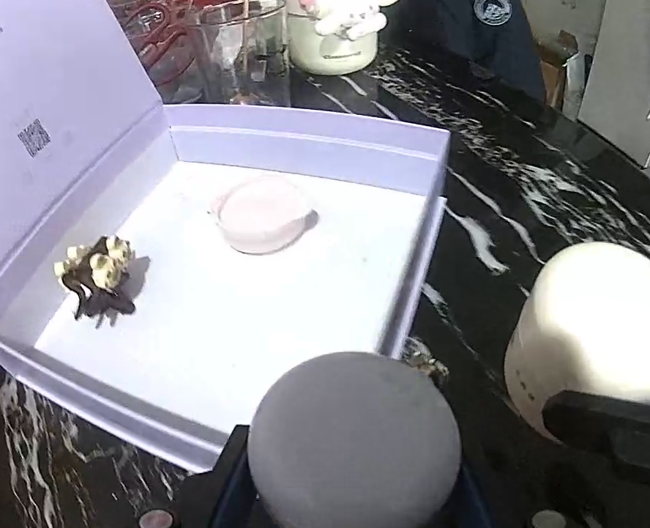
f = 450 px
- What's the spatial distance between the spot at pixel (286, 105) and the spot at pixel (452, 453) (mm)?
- 368 mm
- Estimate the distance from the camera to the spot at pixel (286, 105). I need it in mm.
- 398 mm
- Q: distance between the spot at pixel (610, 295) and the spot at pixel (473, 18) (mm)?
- 588 mm
